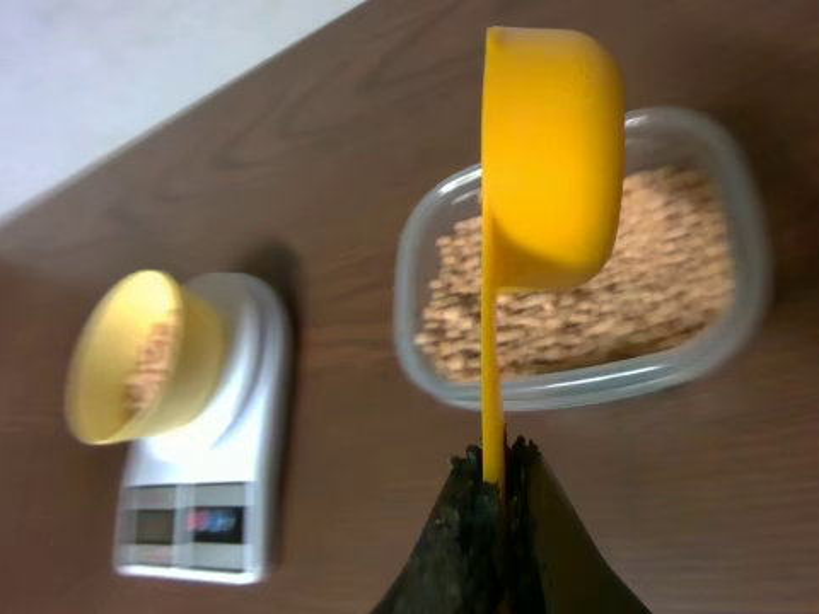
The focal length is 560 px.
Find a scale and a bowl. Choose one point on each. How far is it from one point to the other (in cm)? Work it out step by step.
Scale: pixel (195, 522), depth ≈ 37.7 cm
Bowl: pixel (145, 365), depth ≈ 40.7 cm
Difference across the image ≈ 11.7 cm
Depth difference = 40.7 - 37.7 = 3.0 cm
Total distance = √(difference across the image² + depth difference²) = √(11.7² + 3.0²) = 12.1 cm
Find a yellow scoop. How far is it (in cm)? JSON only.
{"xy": [551, 87], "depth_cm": 11.1}
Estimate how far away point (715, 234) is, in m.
0.230
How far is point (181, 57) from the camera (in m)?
0.561
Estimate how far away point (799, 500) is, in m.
0.223
